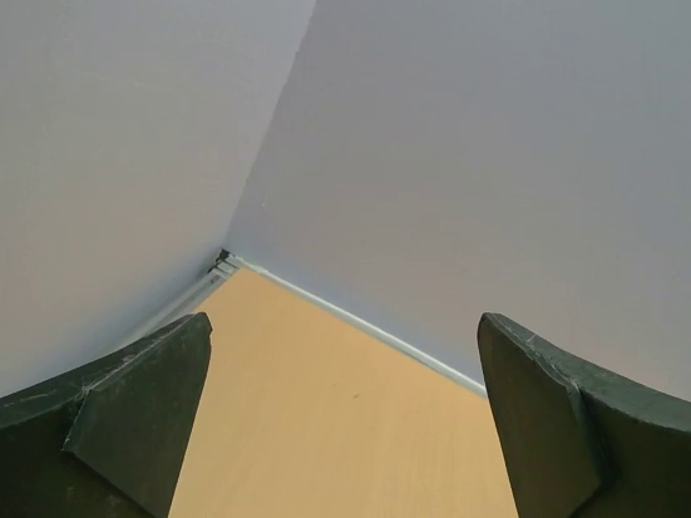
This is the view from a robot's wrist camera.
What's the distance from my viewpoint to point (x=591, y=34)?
The depth is 61 cm.

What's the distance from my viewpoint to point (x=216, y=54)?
The depth is 50 cm.

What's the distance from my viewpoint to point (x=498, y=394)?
The depth is 13 cm.

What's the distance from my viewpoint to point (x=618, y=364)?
The depth is 77 cm.

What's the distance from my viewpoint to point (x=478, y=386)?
The depth is 82 cm.

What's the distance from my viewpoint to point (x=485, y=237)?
The depth is 75 cm.

